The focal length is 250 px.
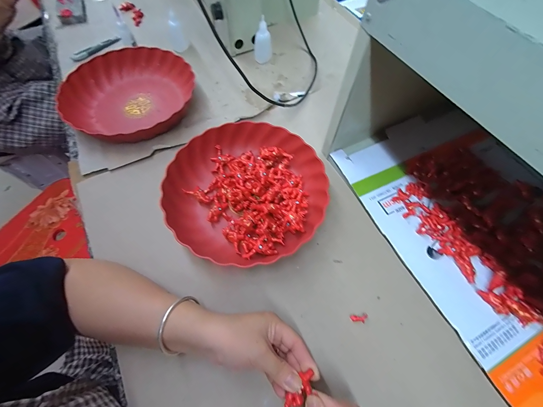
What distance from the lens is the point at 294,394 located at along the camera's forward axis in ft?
0.85

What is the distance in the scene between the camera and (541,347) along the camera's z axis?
310 mm

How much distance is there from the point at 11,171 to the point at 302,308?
3.205 ft

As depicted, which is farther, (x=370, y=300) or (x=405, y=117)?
(x=405, y=117)

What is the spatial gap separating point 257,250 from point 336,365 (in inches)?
6.82

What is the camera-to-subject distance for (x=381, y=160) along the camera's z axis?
0.44 m

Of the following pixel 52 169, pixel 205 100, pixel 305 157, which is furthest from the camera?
pixel 52 169

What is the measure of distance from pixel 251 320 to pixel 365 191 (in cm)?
26.8

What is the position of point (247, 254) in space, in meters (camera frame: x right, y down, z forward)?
(-0.033, 0.072, 0.348)

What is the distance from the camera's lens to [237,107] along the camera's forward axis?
0.52m

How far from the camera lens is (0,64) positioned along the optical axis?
1.860 feet

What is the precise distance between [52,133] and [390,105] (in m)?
0.83

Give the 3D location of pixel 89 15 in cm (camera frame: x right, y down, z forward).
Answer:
(-52.8, -54.8, 72.0)

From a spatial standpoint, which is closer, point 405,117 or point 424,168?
point 424,168

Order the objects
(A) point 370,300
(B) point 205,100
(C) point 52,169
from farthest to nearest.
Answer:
(C) point 52,169 > (B) point 205,100 > (A) point 370,300

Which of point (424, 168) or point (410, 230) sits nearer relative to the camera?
point (410, 230)

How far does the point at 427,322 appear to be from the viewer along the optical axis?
1.071 feet

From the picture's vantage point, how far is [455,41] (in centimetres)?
19.4

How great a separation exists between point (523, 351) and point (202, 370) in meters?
0.40

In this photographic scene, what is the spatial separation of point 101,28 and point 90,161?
434 millimetres

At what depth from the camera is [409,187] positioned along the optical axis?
0.41 m

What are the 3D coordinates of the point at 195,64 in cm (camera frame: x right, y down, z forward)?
(-18.1, -33.1, 58.7)

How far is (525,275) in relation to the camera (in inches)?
13.15
